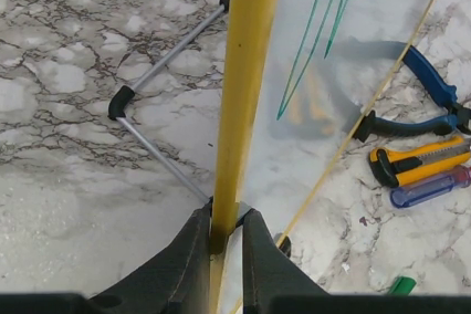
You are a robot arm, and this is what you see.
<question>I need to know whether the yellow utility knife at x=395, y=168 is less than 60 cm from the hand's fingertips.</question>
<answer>Yes.</answer>
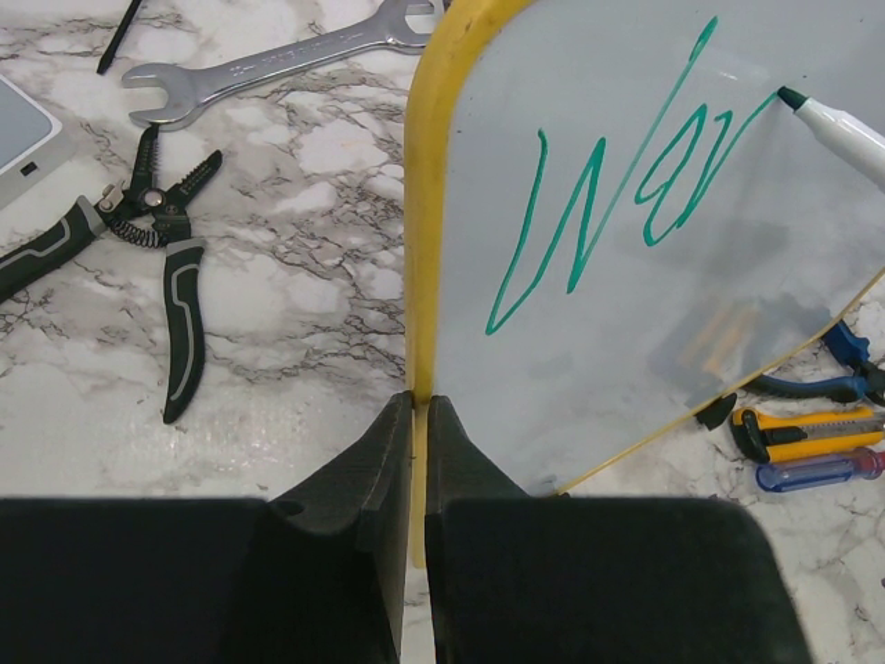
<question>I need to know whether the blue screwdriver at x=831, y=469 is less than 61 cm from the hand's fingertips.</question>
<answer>Yes.</answer>
